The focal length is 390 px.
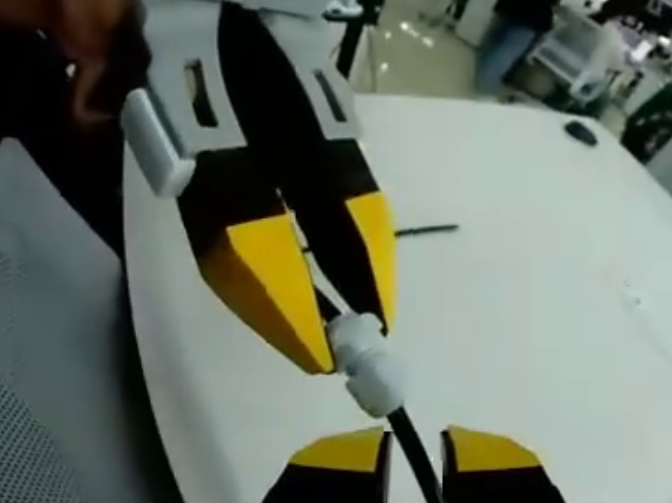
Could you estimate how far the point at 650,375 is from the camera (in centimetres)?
36.1

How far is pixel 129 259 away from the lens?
329 millimetres

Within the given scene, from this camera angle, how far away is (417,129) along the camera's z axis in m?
0.593

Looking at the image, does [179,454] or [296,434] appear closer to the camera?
[179,454]

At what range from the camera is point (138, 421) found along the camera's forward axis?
0.812ft

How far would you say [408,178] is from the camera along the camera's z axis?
49.7cm

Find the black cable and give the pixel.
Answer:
(421, 470)

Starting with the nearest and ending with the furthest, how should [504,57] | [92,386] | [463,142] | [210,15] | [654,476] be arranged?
[210,15] → [92,386] → [654,476] → [463,142] → [504,57]

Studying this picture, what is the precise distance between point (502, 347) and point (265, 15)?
35.2 cm

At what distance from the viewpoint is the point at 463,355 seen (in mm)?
341

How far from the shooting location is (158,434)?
9.75 inches

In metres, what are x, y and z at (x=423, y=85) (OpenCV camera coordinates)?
(0.587, -1.178, 2.520)

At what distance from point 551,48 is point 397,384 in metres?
2.985

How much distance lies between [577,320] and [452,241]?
0.186 meters

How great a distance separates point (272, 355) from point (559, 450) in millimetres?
276

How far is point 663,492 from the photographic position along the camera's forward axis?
0.250 metres

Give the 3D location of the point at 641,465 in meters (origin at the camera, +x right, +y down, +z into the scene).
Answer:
(0.317, 0.242, 0.275)

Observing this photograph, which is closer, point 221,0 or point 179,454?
point 221,0
